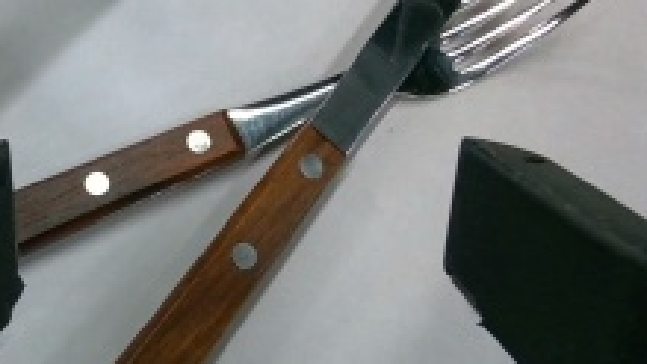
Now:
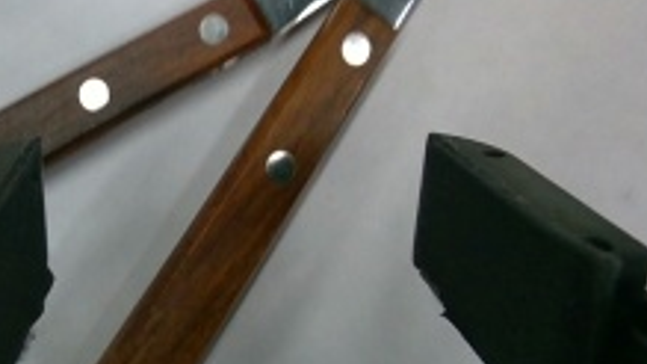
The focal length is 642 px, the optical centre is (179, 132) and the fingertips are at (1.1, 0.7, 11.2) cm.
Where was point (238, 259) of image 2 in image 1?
[204, 329]
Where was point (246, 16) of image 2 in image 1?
[225, 134]
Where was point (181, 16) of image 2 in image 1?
[174, 129]
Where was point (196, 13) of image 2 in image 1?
[186, 128]
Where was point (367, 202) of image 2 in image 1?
[320, 298]
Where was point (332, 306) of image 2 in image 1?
out of view
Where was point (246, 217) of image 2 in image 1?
[212, 295]
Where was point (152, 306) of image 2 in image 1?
[126, 363]
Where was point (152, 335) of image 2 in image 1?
out of view
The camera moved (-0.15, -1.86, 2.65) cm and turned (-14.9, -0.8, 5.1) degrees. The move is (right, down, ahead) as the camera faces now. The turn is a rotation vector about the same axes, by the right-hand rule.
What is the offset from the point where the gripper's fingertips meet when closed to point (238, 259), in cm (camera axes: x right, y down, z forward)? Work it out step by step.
In image 1: (204, 329)
Lens distortion: small
Corrected for the turn = (204, 329) rotated by (14.9, 0.8, -5.1) degrees = (221, 153)
Parallax in y = 153 - 259 = -106 px
Pixels from centre = 153 - 132 = 21 px
Depth = (focal length * move down - pixels from centre * move ahead) / parallax = (642 * (-1.86) - 21 * 2.65) / (-106) = (-1194.12 - 55.65) / (-106) = -1249.77 / (-106) = 11.8 cm
Right of the camera = (x - centre x) * depth / focal length = (238 - 179) * 11.8 / 642 = 1.1 cm
Down from the camera = (y - centre y) * depth / focal length = (259 - 132) * 11.8 / 642 = 2.3 cm
Offset = (right, down, depth) - fingertips = (1.1, 2.3, 11.8) - (1.1, 0.7, 11.2) = (0.0, 1.6, 0.6) cm
Between the fingers? maybe
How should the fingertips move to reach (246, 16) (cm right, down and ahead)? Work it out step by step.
In image 1: (225, 134)
Lens distortion: small
Corrected for the turn = (225, 134) rotated by (14.9, 0.8, -5.1) degrees = (228, -41)
Parallax in y = -41 - 16 = -57 px
Pixels from centre = -41 - 132 = -173 px
Depth = (focal length * move down - pixels from centre * move ahead) / parallax = (642 * (-1.86) - (-173) * 2.65) / (-57) = (-1194.12 - (-458.45)) / (-57) = -735.67 / (-57) = 12.9 cm
Right of the camera = (x - centre x) * depth / focal length = (246 - 179) * 12.9 / 642 = 1.3 cm
Down from the camera = (y - centre y) * depth / focal length = (16 - 132) * 12.9 / 642 = -2.3 cm
Offset = (right, down, depth) - fingertips = (1.3, -2.3, 12.9) - (1.1, 0.7, 11.2) = (0.2, -3.0, 1.7) cm
Between the fingers? no
